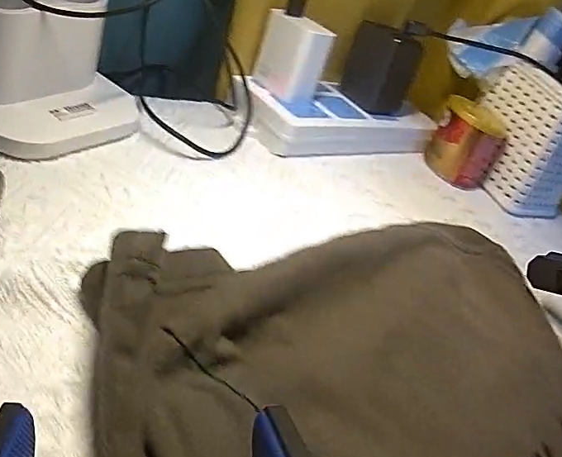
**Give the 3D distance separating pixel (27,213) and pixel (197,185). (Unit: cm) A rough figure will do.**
10 cm

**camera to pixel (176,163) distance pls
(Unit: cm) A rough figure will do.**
29 cm

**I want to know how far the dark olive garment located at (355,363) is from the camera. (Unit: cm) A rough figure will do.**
19 cm

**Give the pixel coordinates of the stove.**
no stove visible

